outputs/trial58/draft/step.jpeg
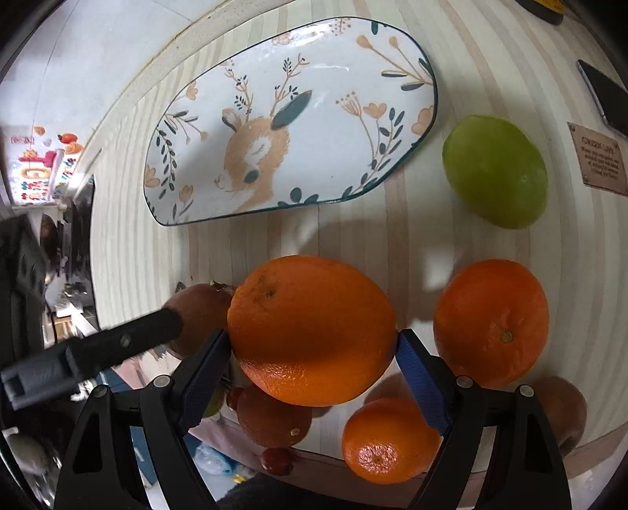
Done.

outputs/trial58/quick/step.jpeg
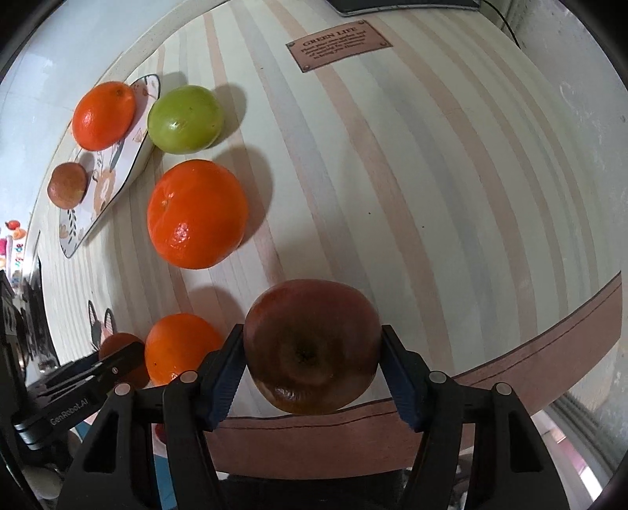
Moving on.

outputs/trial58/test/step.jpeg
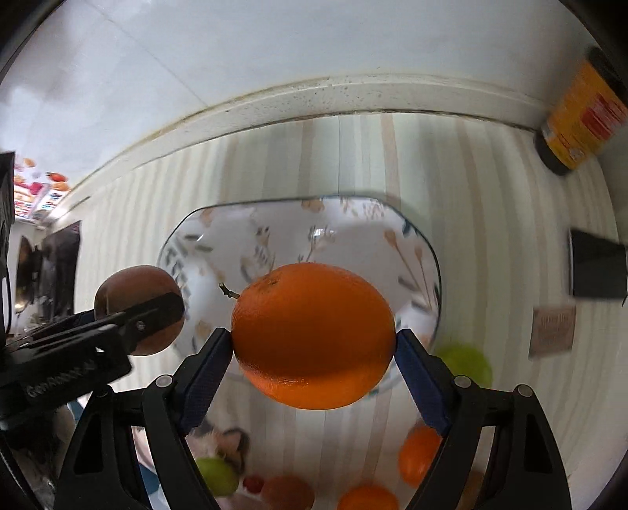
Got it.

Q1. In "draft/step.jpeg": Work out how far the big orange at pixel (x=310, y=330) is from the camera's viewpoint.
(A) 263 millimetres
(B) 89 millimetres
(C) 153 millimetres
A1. B

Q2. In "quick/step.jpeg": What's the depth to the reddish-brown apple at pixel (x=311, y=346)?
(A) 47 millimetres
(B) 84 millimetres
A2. B

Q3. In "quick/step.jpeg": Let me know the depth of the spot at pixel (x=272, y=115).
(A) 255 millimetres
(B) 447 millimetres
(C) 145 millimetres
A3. C

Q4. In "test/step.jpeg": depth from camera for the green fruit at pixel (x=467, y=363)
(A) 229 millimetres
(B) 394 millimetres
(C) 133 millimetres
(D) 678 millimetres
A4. C

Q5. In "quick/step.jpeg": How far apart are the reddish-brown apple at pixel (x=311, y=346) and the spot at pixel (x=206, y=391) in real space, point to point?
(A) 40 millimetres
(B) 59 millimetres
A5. A

